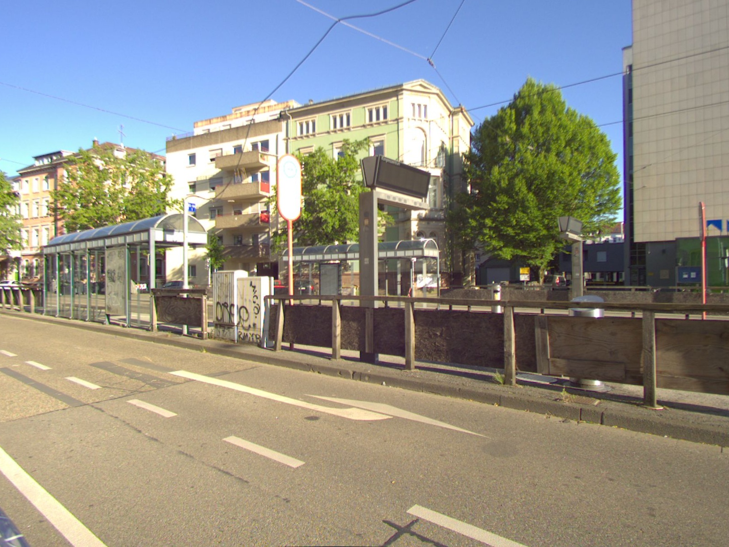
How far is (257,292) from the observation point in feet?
28.6

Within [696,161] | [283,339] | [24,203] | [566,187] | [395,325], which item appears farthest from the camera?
[24,203]

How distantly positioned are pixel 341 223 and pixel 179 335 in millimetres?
21075

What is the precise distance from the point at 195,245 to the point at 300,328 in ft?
20.4

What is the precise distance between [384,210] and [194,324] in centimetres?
2770

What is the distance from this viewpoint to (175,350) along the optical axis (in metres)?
9.15

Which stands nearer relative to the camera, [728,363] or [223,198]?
[728,363]

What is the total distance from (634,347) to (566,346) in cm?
64

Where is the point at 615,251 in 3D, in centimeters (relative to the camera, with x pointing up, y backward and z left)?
(294, -6537, -3472)

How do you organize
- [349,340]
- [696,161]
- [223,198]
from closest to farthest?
[349,340] → [696,161] → [223,198]

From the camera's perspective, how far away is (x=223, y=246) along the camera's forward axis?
41.5m

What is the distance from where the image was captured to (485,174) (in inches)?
1351

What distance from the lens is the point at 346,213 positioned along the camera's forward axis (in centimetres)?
2992

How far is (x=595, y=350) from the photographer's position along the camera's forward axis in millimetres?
5109

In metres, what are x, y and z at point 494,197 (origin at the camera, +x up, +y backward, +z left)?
(5.02, -31.50, -8.80)

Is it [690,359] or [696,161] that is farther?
[696,161]

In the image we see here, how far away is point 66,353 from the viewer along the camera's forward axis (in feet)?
28.6

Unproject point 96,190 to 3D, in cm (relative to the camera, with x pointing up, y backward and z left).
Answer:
(785, -4288, 2615)

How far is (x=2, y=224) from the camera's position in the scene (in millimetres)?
52244

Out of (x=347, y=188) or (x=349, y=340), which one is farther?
(x=347, y=188)

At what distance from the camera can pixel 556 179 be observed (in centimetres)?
2862

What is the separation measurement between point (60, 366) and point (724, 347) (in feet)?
30.2

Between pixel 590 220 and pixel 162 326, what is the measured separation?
30098 mm
